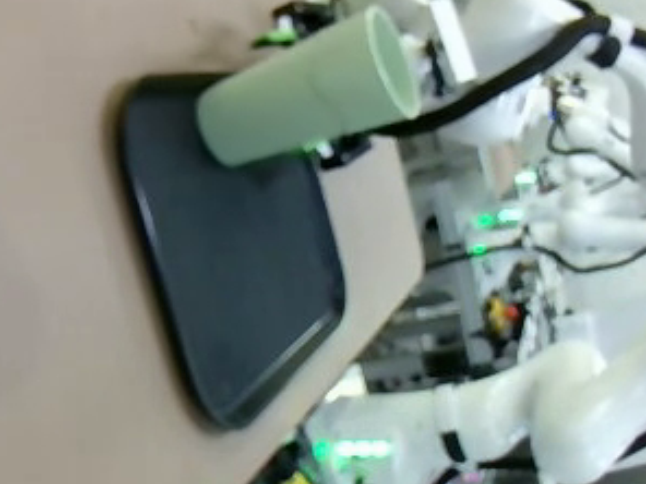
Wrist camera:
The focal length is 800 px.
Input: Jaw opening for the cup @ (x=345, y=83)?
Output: 7.4 cm
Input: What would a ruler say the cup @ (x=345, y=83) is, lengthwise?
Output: 17.1 cm
